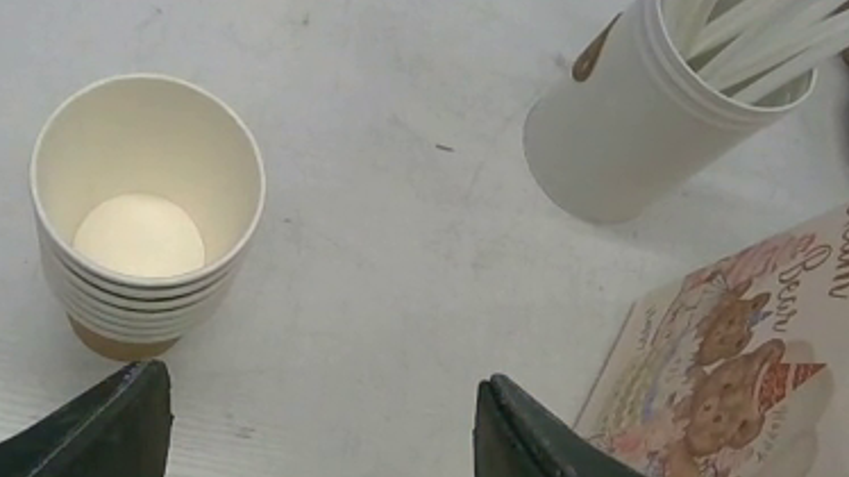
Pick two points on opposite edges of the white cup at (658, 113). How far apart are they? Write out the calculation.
Physical size ~ 9.0 cm
Opposite edges: (599, 57), (709, 162)
Size in pixels = sqrt((709 - 599)**2 + (162 - 57)**2) = 152 px
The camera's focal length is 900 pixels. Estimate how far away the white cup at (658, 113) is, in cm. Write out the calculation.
Depth = focal length * physical size / size in pixels = 900 * 9.0 / 152 = 53.3 cm
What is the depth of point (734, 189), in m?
0.654
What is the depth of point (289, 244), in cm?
53.3
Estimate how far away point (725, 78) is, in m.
0.515
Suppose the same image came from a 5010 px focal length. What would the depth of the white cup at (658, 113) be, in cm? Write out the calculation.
Depth = focal length * physical size / size in pixels = 5010 * 9.0 / 152 = 296.6 cm
